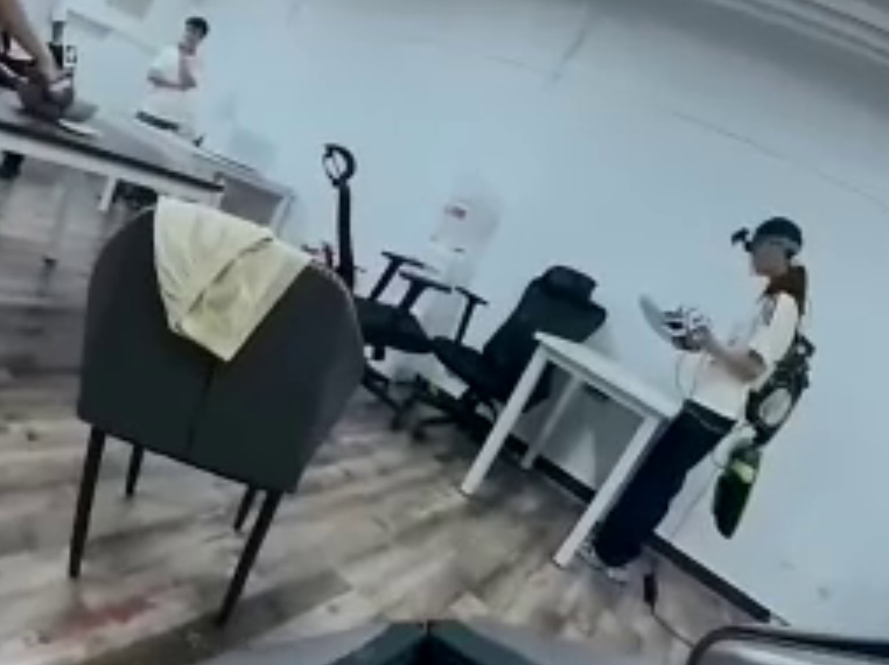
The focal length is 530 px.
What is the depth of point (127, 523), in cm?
112.6
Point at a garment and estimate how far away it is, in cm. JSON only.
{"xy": [229, 278], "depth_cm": 61.6}
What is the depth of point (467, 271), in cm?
305.9
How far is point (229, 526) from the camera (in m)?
1.295
